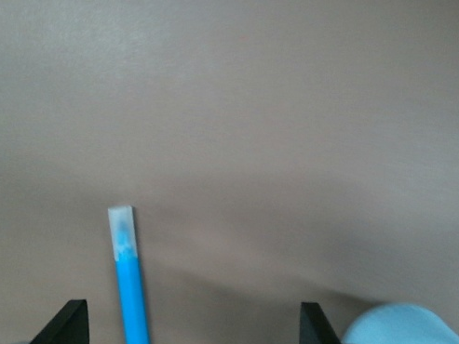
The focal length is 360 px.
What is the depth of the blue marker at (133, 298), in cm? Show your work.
Real span ≈ 1.6 cm
Endpoints: (120, 300), (144, 297)
Apparent span = √((144 − 120)² + (300 − 297)²) = 24 px
Distance = focal length × real span ÷ apparent span = 360 × 1.6 ÷ 24 = 24.0 cm
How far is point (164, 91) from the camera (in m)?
0.234
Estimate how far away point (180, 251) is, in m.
0.249
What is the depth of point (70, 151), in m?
0.240
